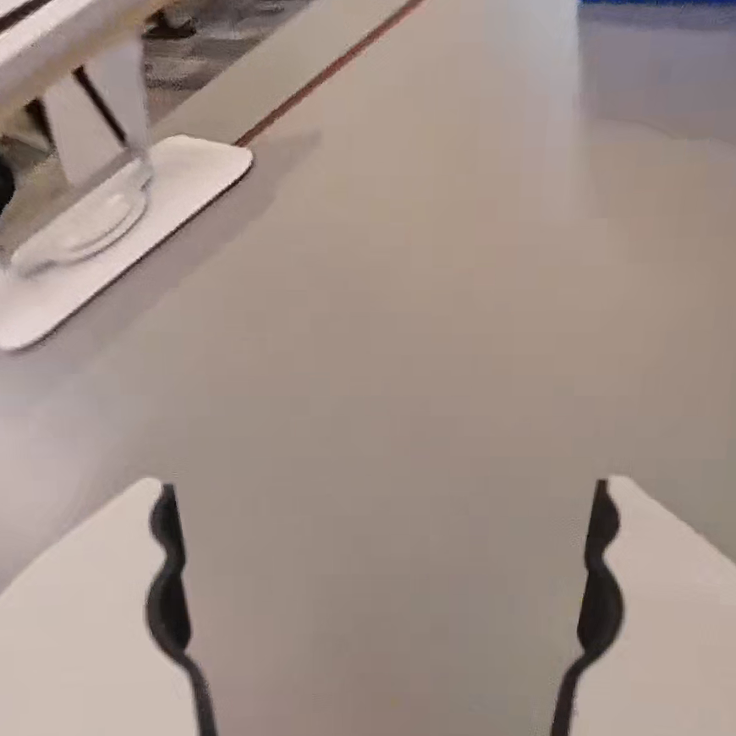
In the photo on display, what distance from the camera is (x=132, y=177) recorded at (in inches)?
24.02

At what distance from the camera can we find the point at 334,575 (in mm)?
236

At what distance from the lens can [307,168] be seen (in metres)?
0.502

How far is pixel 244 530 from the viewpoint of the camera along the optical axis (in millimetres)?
271

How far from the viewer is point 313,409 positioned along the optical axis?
31.2 centimetres

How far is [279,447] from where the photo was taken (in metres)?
0.301

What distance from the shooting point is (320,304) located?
0.372 metres

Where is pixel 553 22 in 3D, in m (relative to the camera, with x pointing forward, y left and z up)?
(0.505, -0.123, 0.211)

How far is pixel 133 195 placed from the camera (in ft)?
1.889

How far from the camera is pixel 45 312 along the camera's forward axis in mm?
496
